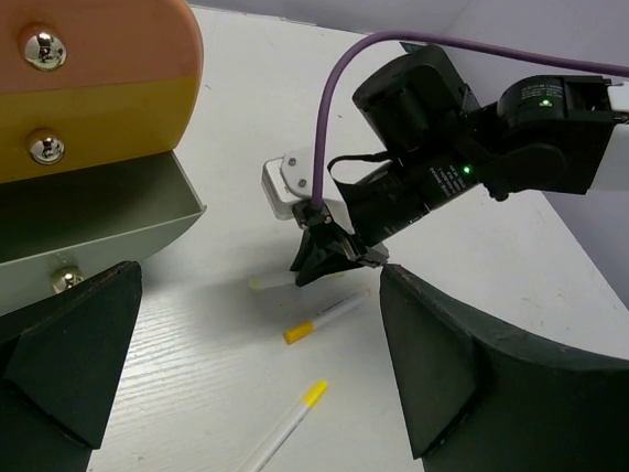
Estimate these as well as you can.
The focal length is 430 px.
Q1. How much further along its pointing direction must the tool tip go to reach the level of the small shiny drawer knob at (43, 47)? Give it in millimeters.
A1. 121

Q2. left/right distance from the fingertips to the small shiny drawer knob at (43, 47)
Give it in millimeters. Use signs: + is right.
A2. -111

